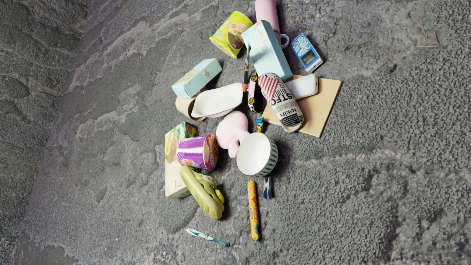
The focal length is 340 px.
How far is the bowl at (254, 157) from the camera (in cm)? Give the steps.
Opposite edges: (257, 132), (257, 177)
True span across the view: about 11.6 cm
Span in the image = 177 - 132 = 45 px
Distance = focal length * true span / span in the image = 340 * 11.6 / 45 = 87.6 cm
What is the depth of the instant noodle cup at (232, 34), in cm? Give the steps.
Opposite edges: (248, 17), (221, 50)
True span across the view: about 13.9 cm
Span in the image = sqrt((248 - 221)^2 + (50 - 17)^2) = 43 px
Distance = focal length * true span / span in the image = 340 * 13.9 / 43 = 109.9 cm
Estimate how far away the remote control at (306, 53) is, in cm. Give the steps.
Opposite edges: (295, 38), (316, 68)
True span across the view: about 9.9 cm
Span in the image = sqrt((316 - 295)^2 + (68 - 38)^2) = 37 px
Distance = focal length * true span / span in the image = 340 * 9.9 / 37 = 91.0 cm
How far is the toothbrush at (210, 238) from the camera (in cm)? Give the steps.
Opposite edges: (186, 229), (229, 245)
True span across the view: about 13.2 cm
Span in the image = sqrt((229 - 186)^2 + (245 - 229)^2) = 46 px
Distance = focal length * true span / span in the image = 340 * 13.2 / 46 = 97.6 cm
